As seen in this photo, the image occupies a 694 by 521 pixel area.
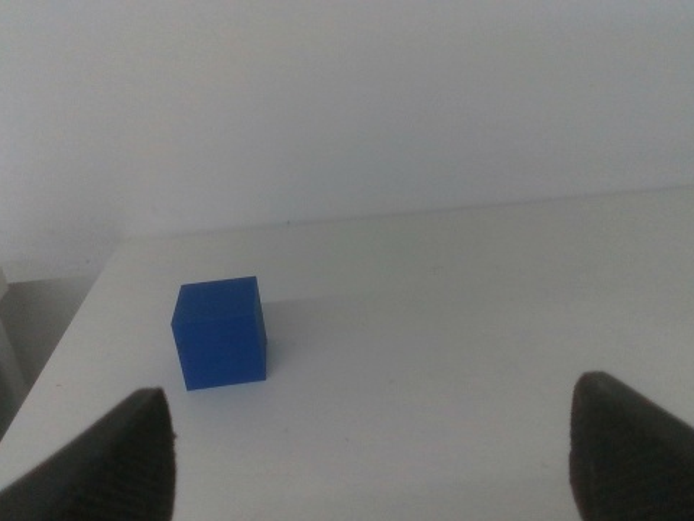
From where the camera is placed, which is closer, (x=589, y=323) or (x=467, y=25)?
(x=589, y=323)

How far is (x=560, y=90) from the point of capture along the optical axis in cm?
58.8

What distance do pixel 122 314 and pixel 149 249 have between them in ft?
0.41

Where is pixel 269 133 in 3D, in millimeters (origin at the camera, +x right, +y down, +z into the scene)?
(-71, -117, 606)

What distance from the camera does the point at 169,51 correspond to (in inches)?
22.49

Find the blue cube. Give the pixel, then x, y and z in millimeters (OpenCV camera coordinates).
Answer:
[220, 336], at (-78, 47, 405)

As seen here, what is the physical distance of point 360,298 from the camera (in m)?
0.51

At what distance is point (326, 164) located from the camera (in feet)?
2.03

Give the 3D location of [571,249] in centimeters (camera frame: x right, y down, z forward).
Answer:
(19.0, -0.9, 54.8)

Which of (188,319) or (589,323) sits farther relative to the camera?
(589,323)

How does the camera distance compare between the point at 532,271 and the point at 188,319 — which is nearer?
the point at 188,319

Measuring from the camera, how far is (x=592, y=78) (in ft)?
1.91

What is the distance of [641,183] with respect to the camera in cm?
62.9

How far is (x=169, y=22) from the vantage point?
0.56 m

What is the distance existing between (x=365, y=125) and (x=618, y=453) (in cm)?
52.8

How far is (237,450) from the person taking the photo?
368mm

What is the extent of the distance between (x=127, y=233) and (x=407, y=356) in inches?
13.64

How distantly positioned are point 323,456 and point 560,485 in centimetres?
12.4
